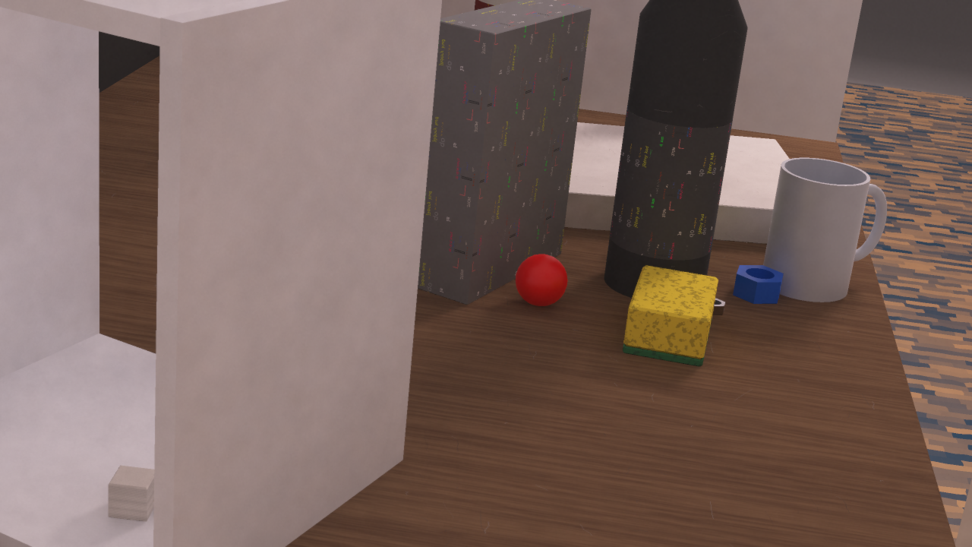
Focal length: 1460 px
- does the sponge near (670, 315) sit further than 200 cm away from the lens
(A) Yes
(B) No
- (B) No
- camera to point (254, 9) distance pls
(A) 137.2 cm
(B) 67.9 cm
- (B) 67.9 cm
- How far does the camera sit from the cube near (131, 494)?
(A) 172.7 cm
(B) 81.6 cm
- (B) 81.6 cm
- The box near (500, 143) from the mug near (820, 227), distance?
(A) 54.0 cm
(B) 29.3 cm
(C) 15.9 cm
- (B) 29.3 cm
- depth of the mug near (820, 227)
(A) 233.6 cm
(B) 124.4 cm
(C) 438.4 cm
(D) 823.0 cm
- (B) 124.4 cm
- Which is further into the scene, the box near (500, 143) or point (87, 175)?
(A) point (87, 175)
(B) the box near (500, 143)
- (B) the box near (500, 143)
- Tell me the distance from the viewpoint to point (383, 352).
(A) 88.0 cm
(B) 790.0 cm
(C) 380.1 cm
(D) 182.8 cm
- (A) 88.0 cm
- Depth-wise, which is further back, point (271, 437) or point (740, 191)?
(A) point (740, 191)
(B) point (271, 437)
- (A) point (740, 191)
